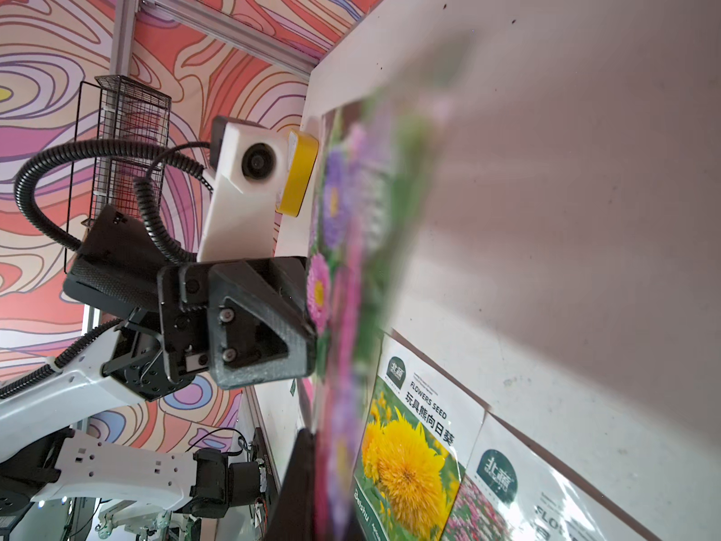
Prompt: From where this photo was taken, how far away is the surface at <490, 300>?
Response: 22.7 cm.

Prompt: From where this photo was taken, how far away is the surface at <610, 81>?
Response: 18.6 cm.

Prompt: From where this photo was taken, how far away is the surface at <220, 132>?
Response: 17.1 cm.

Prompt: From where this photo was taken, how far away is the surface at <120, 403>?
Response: 26.2 cm.

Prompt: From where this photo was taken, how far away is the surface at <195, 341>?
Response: 17.6 cm.

